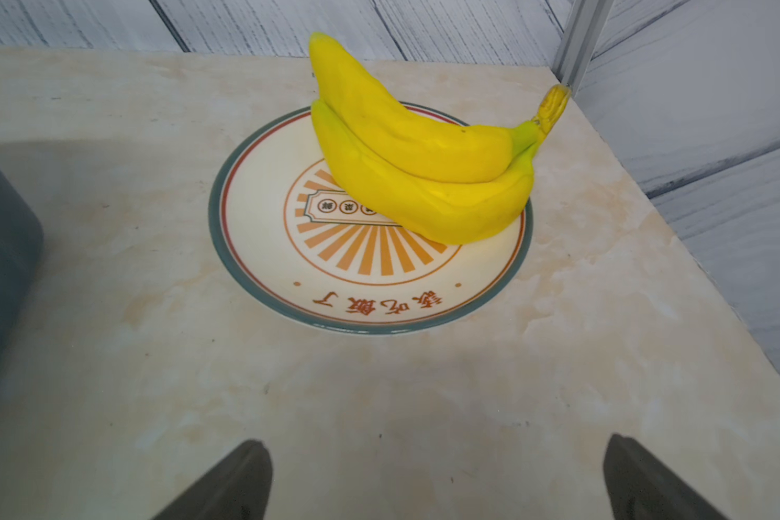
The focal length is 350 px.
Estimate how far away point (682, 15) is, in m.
0.338
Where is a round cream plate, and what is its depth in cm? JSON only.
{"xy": [379, 291], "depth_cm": 19.5}
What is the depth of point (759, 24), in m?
0.278
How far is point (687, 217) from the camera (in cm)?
31.8
